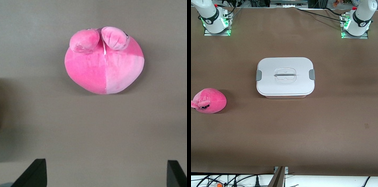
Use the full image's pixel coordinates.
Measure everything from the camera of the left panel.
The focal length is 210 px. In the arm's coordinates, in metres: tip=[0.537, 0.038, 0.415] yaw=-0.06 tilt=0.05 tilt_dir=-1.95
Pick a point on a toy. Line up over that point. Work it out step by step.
Toy: at (105, 66)
Where the gripper would land: (119, 88)
Gap right in the picture: about -0.024 m
Gap up in the picture: about 0.068 m
Picture right, in the arm's axes = (cos(yaw), sin(yaw)) = (cos(-0.06), sin(-0.06)) = (0.998, -0.060)
Picture up, in the arm's axes = (-sin(yaw), cos(yaw)) = (0.060, 0.998)
Move = gap right * picture right + gap up * picture up = -0.024 * (0.998, -0.060) + 0.068 * (0.060, 0.998) = (-0.020, 0.069) m
New position = tip + move = (0.537, 0.038) + (-0.020, 0.069) = (0.517, 0.107) m
Distance to move = sqrt((-0.020)^2 + 0.069^2) = 0.072 m
Lined up to begin with (within 0.02 m)? 0.072 >= 0.02, so no
